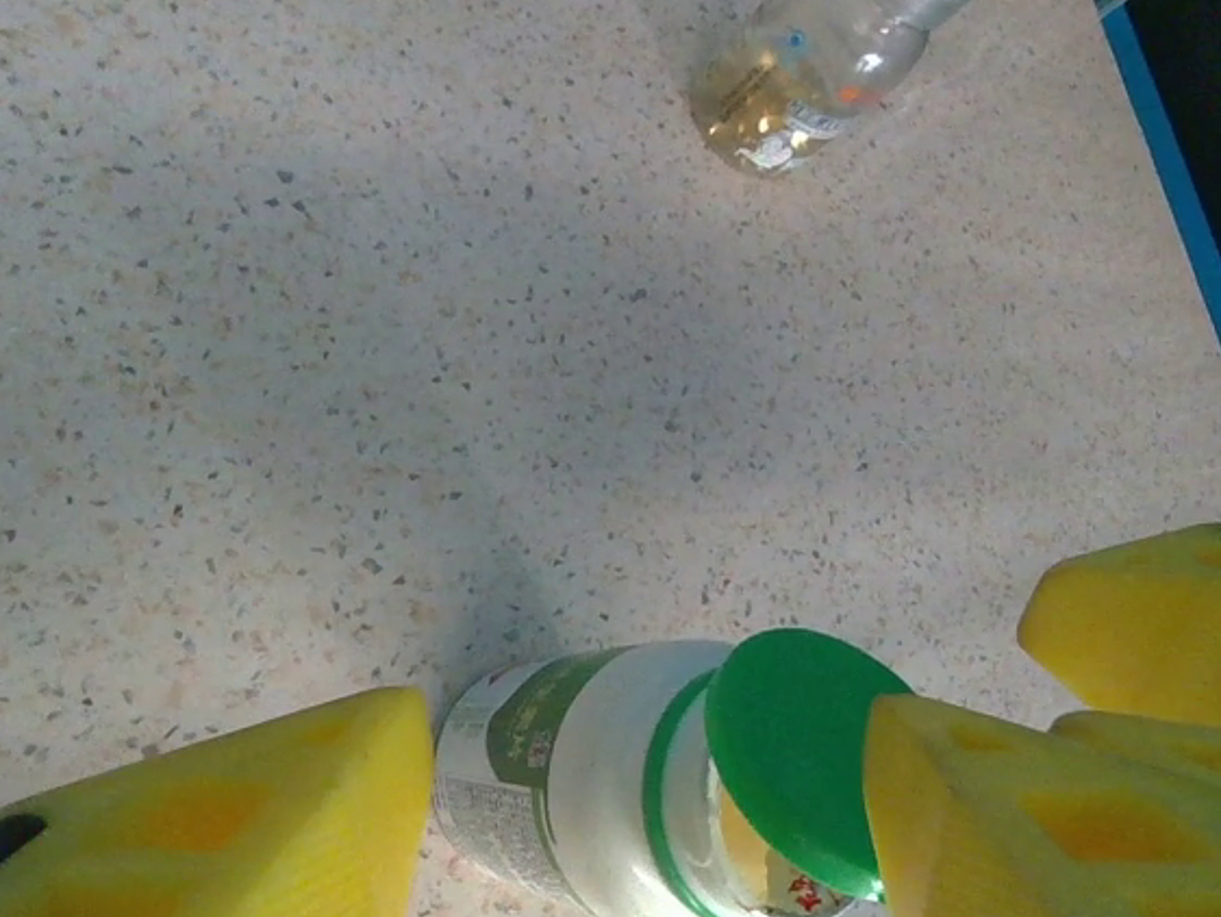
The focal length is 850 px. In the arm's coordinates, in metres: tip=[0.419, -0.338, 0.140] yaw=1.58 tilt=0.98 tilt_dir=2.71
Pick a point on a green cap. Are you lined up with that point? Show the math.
Green cap: at (791, 698)
Where the gripper would land if it went straight down: (352, 746)
Offset right in the picture ≈ 0.033 m
Offset up in the picture ≈ 0.007 m
Picture right, in the arm's axes = (cos(yaw), sin(yaw)) = (cos(1.58), sin(1.58)) = (-0.009, 1.000)
Picture up, in the arm's axes = (-sin(yaw), cos(yaw)) = (-1.000, -0.009)
Move = offset right × picture right + offset up × picture up = 0.033 × (-0.009, 1.000) + 0.007 × (-1.000, -0.009) = (-0.007, 0.033) m
New position = tip + move = (0.419, -0.338) + (-0.007, 0.033) = (0.412, -0.305) m
Distance to move = √((-0.007)² + 0.033²) = 0.034 m
Lined up (within 0.02 m)? 0.034 ≥ 0.02, so no
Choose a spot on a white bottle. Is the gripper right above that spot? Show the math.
White bottle: at (665, 787)
Where the gripper would land if it went straight down: (352, 746)
Offset right in the picture ≈ 0.022 m
Offset up in the picture ≈ -0.005 m
Picture right, in the arm's axes = (cos(yaw), sin(yaw)) = (cos(1.58), sin(1.58)) = (-0.009, 1.000)
Picture up, in the arm's axes = (-sin(yaw), cos(yaw)) = (-1.000, -0.009)
Move = offset right × picture right + offset up × picture up = 0.022 × (-0.009, 1.000) + (-0.005) × (-1.000, -0.009) = (0.005, 0.022) m
New position = tip + move = (0.419, -0.338) + (0.005, 0.022) = (0.424, -0.316) m
Distance to move = √(0.005² + 0.022²) = 0.023 m
Lined up (within 0.02 m)? 0.023 ≥ 0.02, so no
